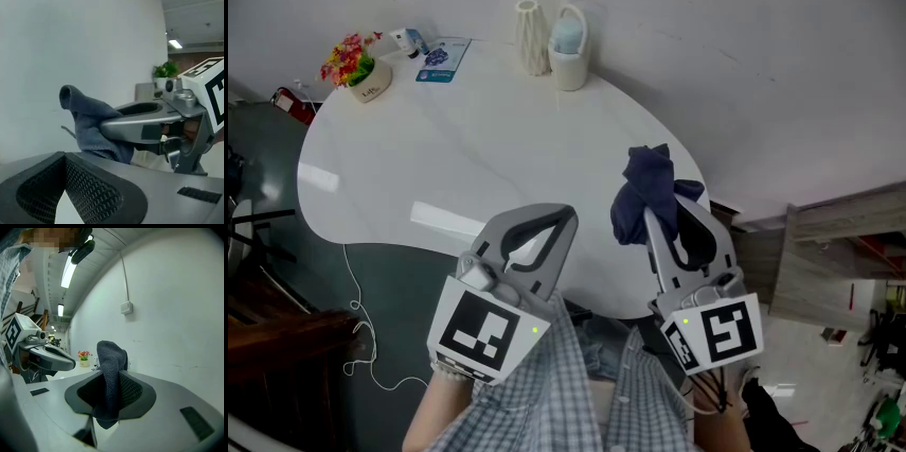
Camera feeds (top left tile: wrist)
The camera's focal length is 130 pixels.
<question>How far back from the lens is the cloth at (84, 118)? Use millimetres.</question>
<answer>170 millimetres</answer>
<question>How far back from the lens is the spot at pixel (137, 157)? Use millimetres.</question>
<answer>1136 millimetres</answer>
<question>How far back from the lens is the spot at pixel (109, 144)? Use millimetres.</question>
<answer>174 millimetres</answer>
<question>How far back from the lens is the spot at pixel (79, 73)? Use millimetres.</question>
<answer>583 millimetres</answer>
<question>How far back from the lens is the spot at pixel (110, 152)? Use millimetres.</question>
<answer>175 millimetres</answer>
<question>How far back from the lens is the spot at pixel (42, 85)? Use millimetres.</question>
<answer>448 millimetres</answer>
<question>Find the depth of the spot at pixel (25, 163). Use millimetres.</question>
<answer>76 millimetres</answer>
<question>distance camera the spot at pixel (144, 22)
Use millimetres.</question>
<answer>1068 millimetres</answer>
